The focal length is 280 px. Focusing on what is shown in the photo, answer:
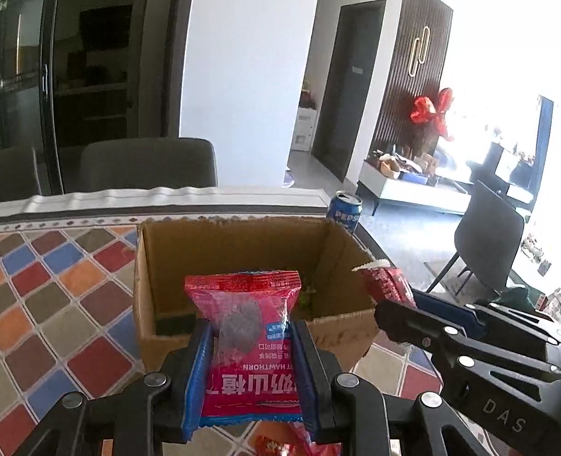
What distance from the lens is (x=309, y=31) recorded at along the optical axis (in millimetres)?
1180

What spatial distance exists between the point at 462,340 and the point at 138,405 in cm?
12.8

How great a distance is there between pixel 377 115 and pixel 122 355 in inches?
104.32

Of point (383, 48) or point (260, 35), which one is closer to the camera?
point (260, 35)

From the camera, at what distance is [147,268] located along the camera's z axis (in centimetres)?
28.9

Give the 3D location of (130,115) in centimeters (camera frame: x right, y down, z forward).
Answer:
(-83.6, -67.2, 137.8)

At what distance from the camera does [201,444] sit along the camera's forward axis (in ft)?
0.718

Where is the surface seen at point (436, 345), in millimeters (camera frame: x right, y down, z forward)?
(75, 52, 110)

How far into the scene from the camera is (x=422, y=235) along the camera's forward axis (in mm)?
2366

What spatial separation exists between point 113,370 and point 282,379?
0.280 m

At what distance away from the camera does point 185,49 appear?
1.058 meters

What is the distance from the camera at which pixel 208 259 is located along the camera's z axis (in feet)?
1.041

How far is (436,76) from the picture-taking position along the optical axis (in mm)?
2193

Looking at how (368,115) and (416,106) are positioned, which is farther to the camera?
(368,115)

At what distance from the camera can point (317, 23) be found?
3.149 metres

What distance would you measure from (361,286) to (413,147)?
8.924 ft

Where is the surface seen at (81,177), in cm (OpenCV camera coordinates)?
(-49.8, -14.2, 58.6)

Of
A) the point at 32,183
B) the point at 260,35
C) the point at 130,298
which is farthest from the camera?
the point at 260,35

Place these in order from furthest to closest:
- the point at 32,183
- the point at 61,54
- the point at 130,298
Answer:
the point at 61,54 → the point at 32,183 → the point at 130,298

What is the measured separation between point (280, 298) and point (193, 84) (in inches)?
52.41

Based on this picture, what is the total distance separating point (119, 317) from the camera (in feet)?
1.073

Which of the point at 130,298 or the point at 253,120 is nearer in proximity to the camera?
the point at 130,298

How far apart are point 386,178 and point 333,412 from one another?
7.960 ft
